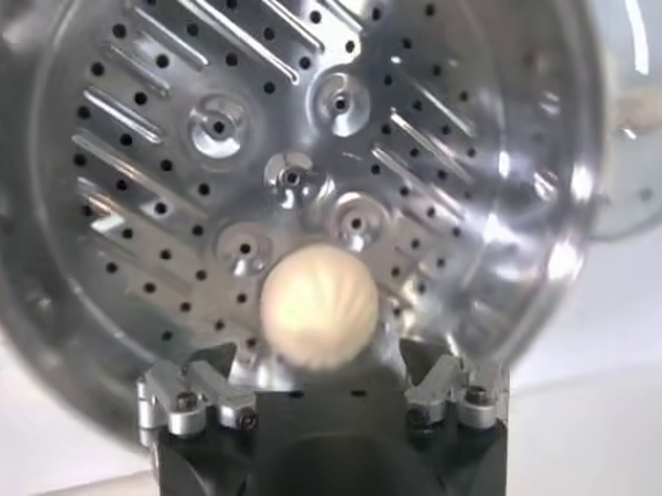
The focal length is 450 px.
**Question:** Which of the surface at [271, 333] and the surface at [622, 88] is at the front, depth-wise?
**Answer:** The surface at [271, 333]

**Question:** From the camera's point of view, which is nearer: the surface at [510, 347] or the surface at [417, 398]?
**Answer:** The surface at [417, 398]

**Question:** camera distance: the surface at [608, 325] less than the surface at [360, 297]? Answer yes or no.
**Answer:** No

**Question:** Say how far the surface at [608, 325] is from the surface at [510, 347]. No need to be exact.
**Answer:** 15 inches

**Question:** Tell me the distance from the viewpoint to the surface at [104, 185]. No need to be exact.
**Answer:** 9 inches

